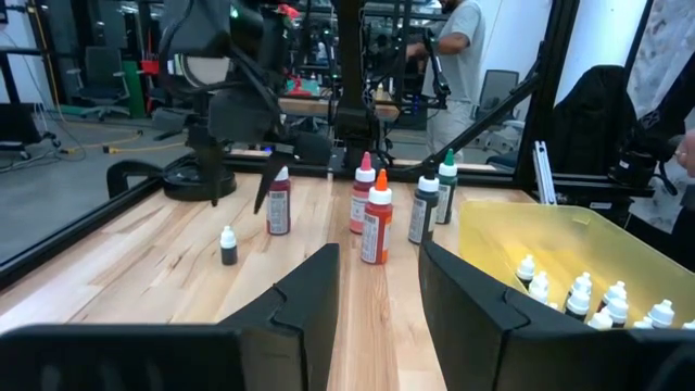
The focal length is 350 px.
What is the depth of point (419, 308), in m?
0.372
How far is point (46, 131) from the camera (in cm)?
315.7
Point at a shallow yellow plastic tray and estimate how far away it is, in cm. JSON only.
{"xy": [576, 242], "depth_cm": 48.9}
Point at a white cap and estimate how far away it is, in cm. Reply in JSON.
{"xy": [228, 239], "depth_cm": 41.9}
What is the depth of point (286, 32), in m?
0.367
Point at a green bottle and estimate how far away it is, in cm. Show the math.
Position in the image: (447, 167)
Edges: (445, 223), (448, 150)
Span in pixels = √((448 - 445)² + (223 - 150)²) = 73 px
Actual span ≈ 11.8 cm
Depth = focal length × actual span / span in pixels = 350 × 11.8 / 73 = 56.6 cm
